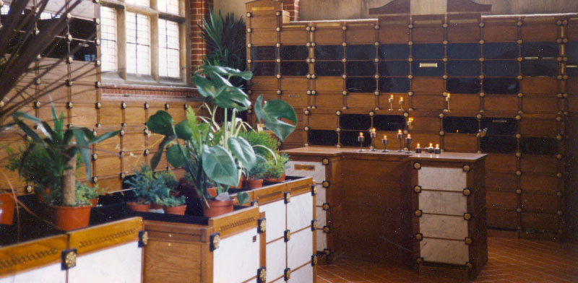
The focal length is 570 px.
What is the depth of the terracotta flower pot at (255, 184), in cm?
373.2
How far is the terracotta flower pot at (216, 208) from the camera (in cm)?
293.4
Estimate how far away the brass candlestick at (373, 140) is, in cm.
590.8
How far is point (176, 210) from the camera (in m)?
2.877
